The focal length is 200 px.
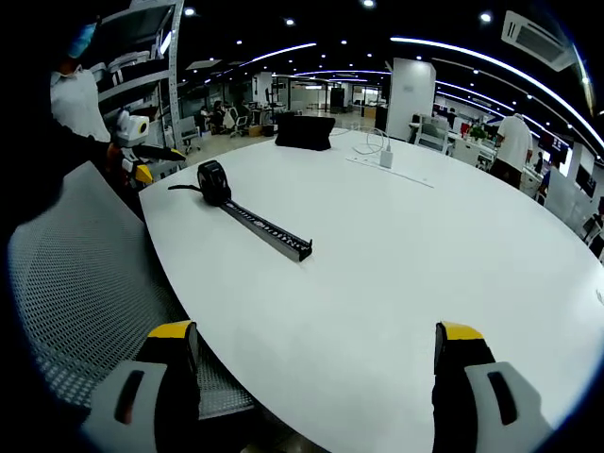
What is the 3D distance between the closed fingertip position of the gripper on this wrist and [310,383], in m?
0.075

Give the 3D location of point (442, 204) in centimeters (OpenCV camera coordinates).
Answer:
(31.5, -6.6, 40.3)

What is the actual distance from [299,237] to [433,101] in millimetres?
5942

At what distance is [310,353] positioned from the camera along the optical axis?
0.166 metres

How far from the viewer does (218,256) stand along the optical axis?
26.9cm

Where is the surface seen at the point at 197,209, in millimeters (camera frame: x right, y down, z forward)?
(-237, -46, 373)

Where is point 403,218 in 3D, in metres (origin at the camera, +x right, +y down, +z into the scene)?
(0.176, -0.026, 0.349)

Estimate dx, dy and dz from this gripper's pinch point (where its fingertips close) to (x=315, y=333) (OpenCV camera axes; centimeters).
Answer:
(0.1, 4.0, 5.8)

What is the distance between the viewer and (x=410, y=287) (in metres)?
0.225

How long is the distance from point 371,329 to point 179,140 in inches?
49.48

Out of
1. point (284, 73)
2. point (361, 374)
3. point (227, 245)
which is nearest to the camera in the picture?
point (361, 374)

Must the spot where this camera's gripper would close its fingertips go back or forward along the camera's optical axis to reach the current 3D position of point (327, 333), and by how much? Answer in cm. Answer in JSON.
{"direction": "forward", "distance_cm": 5.7}

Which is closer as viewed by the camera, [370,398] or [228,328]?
[370,398]

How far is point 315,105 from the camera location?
17.174 feet

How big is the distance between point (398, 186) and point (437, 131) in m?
2.864

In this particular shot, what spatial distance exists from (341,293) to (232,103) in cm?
628.8

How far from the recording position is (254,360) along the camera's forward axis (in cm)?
15.8

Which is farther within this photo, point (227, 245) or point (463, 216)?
point (463, 216)

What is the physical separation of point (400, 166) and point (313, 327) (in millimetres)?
601

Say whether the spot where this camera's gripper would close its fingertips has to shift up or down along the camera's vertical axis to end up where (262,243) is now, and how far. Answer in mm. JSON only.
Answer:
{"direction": "up", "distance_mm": 44}

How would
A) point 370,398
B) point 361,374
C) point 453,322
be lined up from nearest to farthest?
point 370,398 → point 361,374 → point 453,322

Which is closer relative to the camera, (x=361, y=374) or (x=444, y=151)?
(x=361, y=374)

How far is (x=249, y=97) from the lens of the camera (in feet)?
16.170

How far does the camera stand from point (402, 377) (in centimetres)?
13.9

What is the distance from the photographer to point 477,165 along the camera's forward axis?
2.199 m

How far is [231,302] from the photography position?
209mm

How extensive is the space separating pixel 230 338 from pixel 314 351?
0.283 feet
